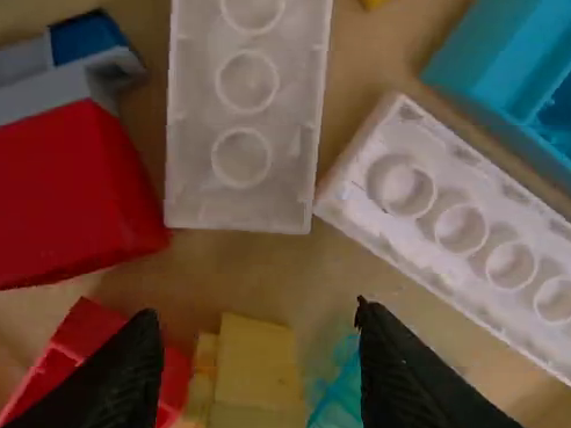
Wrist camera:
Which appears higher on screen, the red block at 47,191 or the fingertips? The red block at 47,191
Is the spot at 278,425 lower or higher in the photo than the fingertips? Lower
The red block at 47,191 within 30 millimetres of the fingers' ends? No
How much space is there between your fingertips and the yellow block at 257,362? About 1.0 centimetres
